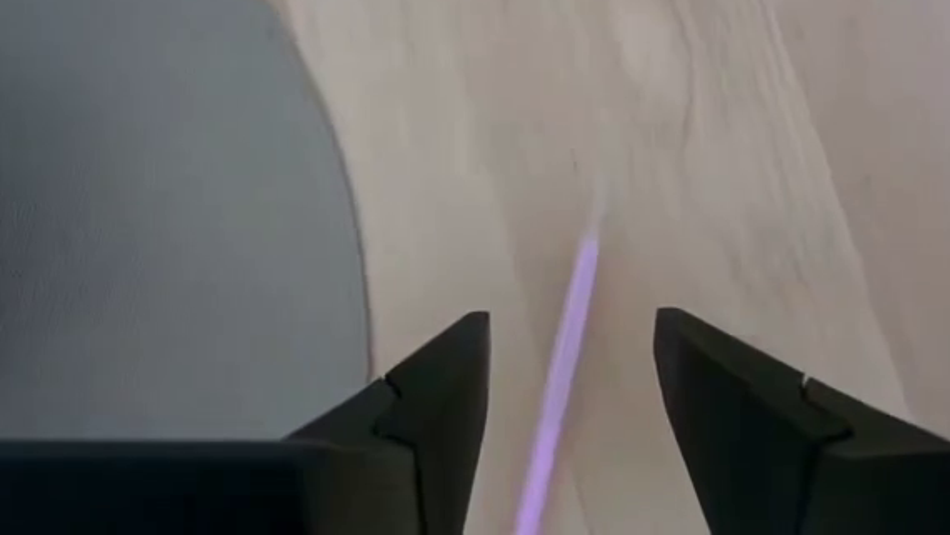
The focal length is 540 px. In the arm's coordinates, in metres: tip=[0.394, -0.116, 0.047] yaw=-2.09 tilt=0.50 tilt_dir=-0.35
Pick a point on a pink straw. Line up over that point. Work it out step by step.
Pink straw: at (580, 285)
Where the gripper would land: (570, 324)
Offset right in the image ≈ 0.003 m
Offset up in the image ≈ 0.011 m
Image right, in the arm's axes = (cos(yaw), sin(yaw)) = (cos(-2.09), sin(-2.09)) = (-0.496, -0.868)
Image up, in the arm's axes = (-sin(yaw), cos(yaw)) = (0.868, -0.496)
Move = offset right · image right + offset up · image up = 0.003 · (-0.496, -0.868) + 0.011 · (0.868, -0.496) = (0.008, -0.008) m
New position = tip + move = (0.394, -0.116) + (0.008, -0.008) = (0.402, -0.124) m
Distance to move = √(0.008² + (-0.008)²) = 0.011 m
Lined up to begin with (within 0.02 m)? 0.011 < 0.02, so yes
